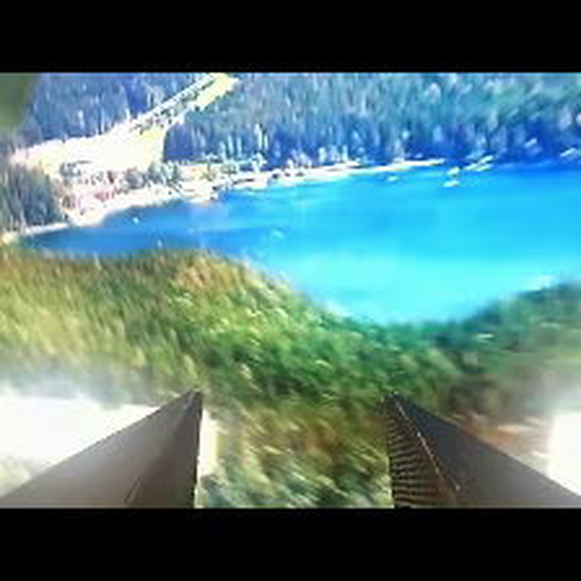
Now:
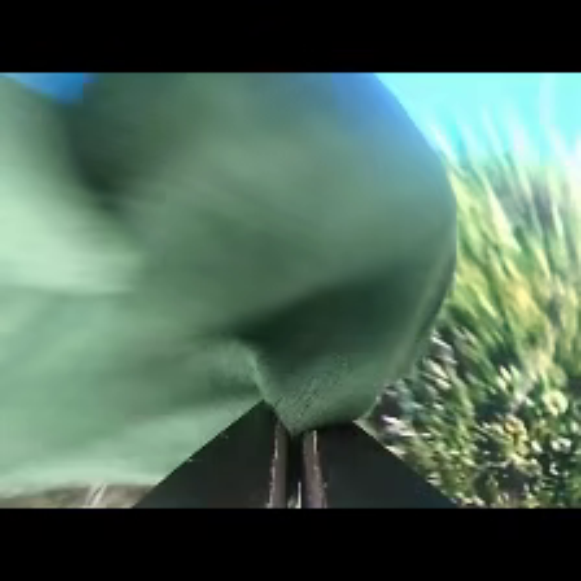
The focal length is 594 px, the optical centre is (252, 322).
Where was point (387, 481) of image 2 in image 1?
on the gripper
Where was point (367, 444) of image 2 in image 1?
on the gripper
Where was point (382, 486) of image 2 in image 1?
on the gripper
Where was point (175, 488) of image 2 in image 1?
on the gripper
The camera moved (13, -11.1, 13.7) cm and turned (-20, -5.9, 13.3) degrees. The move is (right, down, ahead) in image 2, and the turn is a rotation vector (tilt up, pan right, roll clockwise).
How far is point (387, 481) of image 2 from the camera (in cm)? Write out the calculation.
Same point in image 1: it moves with the camera, so can't triangulate
Depth ≈ 11.1 cm
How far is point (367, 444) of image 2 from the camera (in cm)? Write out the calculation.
Same point in image 1: it moves with the camera, so can't triangulate
Depth ≈ 12.9 cm
